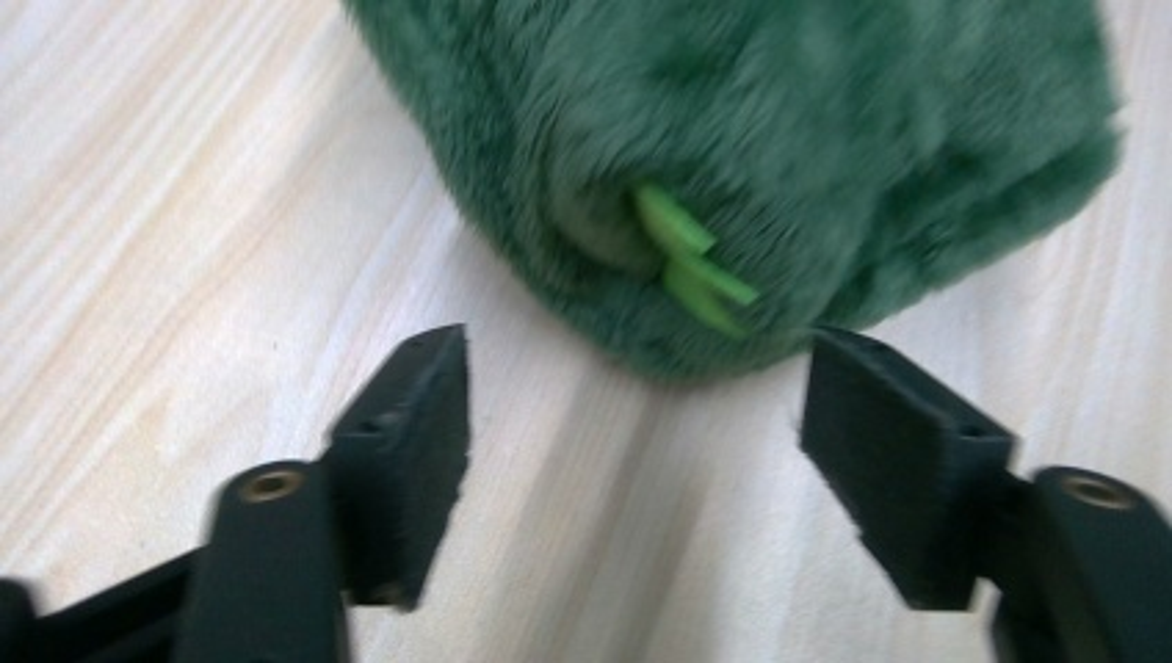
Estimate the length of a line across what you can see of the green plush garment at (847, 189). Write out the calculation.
Real size ≈ 12.0 cm
Opposite edges: (451, 189), (1093, 189)
Size in the image = 1093 - 451 = 642 px
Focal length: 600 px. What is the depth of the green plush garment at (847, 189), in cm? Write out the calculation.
Depth = focal length * real size / size in the image = 600 * 12.0 / 642 = 11.2 cm
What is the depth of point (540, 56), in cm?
10.3
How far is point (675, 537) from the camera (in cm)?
13.5
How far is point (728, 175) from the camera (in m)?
0.096
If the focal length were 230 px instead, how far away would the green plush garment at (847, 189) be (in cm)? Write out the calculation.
Depth = focal length * real size / size in the image = 230 * 12.0 / 642 = 4.3 cm
